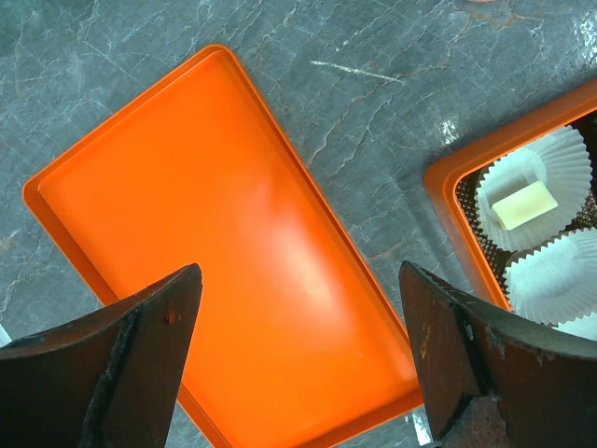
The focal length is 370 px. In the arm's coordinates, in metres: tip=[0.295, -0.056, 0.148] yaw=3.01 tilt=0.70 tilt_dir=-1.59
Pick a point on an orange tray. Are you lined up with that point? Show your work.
Orange tray: pixel (191, 176)
Going straight down, the gripper lands at: (318, 216)
Offset right in the picture ≈ -0.098 m
Offset up in the picture ≈ 0.030 m
Picture right, in the arm's axes = (cos(yaw), sin(yaw)) = (cos(3.01), sin(3.01)) = (-0.991, 0.131)
Picture up, in the arm's axes = (-sin(yaw), cos(yaw)) = (-0.131, -0.991)
Move = offset right · picture right + offset up · picture up = -0.098 · (-0.991, 0.131) + 0.030 · (-0.131, -0.991) = (0.093, -0.043) m
Goal = tip + move = (0.295, -0.056) + (0.093, -0.043) = (0.388, -0.099) m
Distance to move = √(0.093² + (-0.043)²) = 0.102 m
Lined up (within 0.02 m)? 0.102 ≥ 0.02, so no
